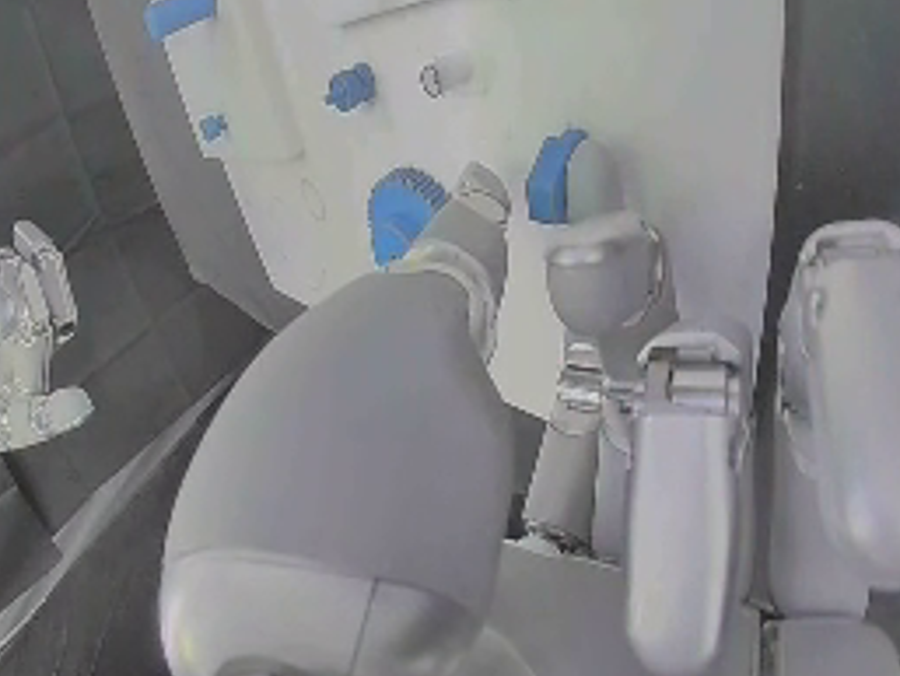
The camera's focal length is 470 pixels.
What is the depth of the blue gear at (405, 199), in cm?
20.3
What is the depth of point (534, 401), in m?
0.23
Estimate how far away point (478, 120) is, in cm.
16.6
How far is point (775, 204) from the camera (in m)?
0.12
